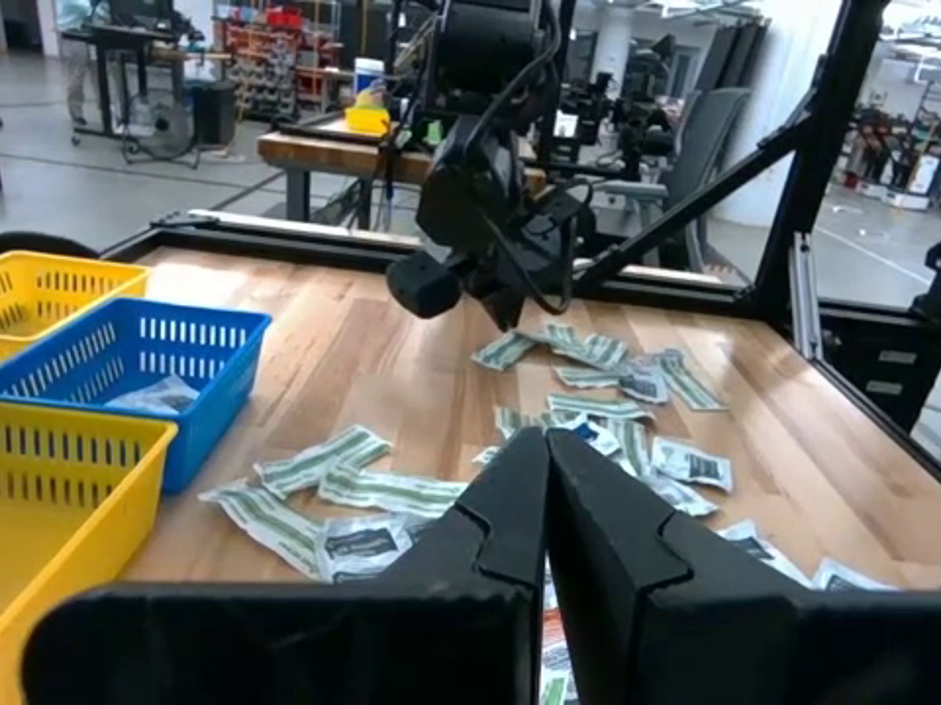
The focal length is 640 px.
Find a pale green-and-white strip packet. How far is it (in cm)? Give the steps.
Pixel: (353, 447)
Edge pixels: (264, 483), (379, 438)
Size in pixels = √((379 − 264)² + (483 − 438)²) = 123 px
True size ≈ 8.1 cm
Depth = focal length × true size / size in pixels = 640 × 8.1 / 123 = 42.1 cm
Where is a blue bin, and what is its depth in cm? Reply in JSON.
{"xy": [140, 341], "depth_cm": 45.1}
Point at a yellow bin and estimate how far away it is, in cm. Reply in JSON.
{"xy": [8, 488], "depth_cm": 32.0}
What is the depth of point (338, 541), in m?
0.330
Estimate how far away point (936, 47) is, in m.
3.638
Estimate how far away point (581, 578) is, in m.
0.080
